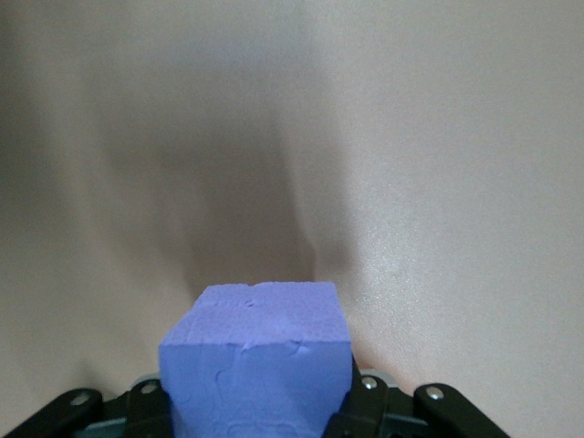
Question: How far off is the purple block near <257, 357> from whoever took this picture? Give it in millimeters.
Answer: about 99 mm

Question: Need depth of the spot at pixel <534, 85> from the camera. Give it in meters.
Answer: about 0.183 m

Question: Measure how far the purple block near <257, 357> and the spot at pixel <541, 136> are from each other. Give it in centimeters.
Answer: about 18.5 cm

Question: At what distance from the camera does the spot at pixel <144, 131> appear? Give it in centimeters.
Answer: about 19.4 cm

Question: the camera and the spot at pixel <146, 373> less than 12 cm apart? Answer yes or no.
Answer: no

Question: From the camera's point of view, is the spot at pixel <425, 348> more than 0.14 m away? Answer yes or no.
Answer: yes

